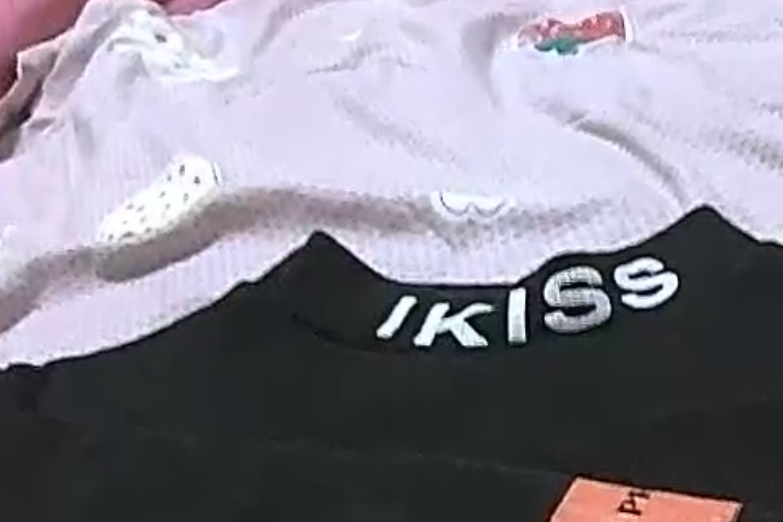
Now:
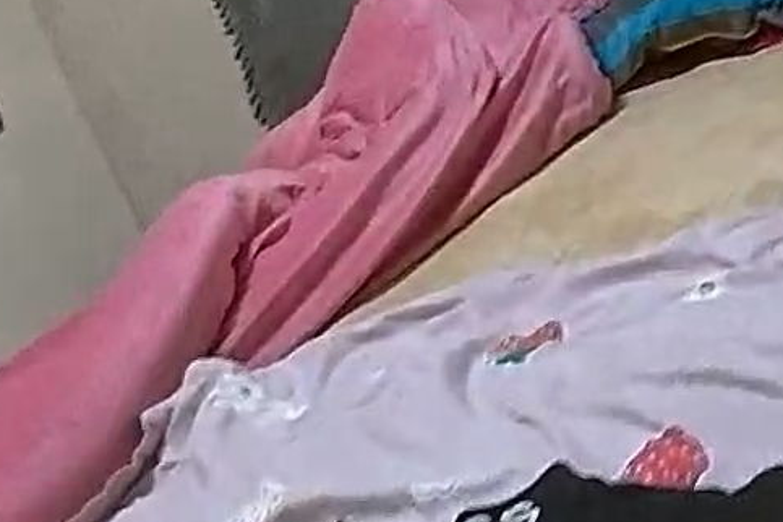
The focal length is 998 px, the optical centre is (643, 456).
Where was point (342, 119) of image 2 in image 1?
out of view
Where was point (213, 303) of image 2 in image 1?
out of view
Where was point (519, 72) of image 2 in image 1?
out of view
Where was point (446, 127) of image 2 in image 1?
out of view
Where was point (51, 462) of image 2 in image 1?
out of view
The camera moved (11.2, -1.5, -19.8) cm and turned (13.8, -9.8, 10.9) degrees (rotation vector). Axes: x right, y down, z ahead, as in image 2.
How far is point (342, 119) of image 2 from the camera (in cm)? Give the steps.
Same point in image 1: out of view, so can't triangulate
Estimated depth ≈ 148.5 cm
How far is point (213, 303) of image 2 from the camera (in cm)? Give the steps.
Same point in image 1: out of view, so can't triangulate
Estimated depth ≈ 103.0 cm
